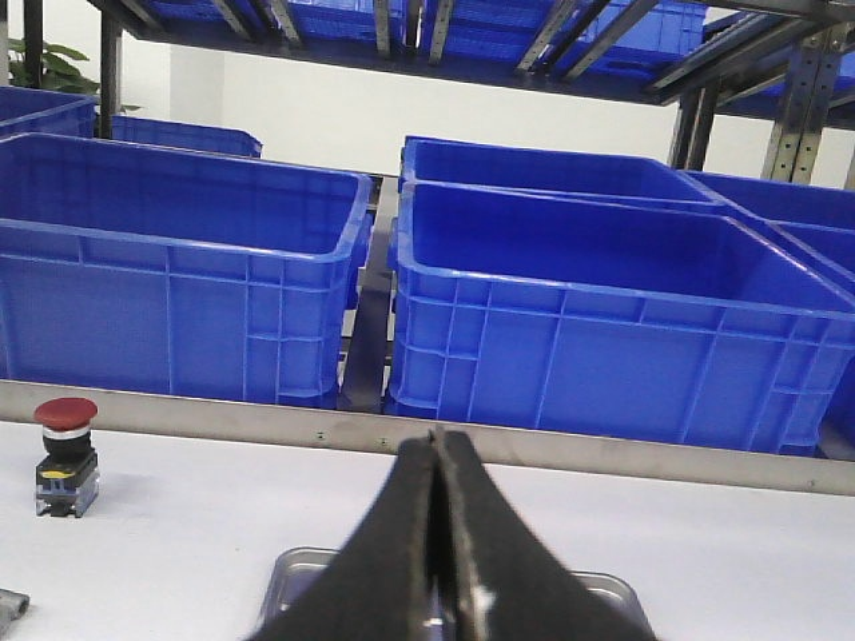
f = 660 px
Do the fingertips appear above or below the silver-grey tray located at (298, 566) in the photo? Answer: In the photo, the fingertips are above the silver-grey tray located at (298, 566).
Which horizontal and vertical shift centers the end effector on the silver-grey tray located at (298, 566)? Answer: Translate 8.7 centimeters left and 24.1 centimeters down.
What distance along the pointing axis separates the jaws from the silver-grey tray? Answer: Close to 24.7 centimeters.
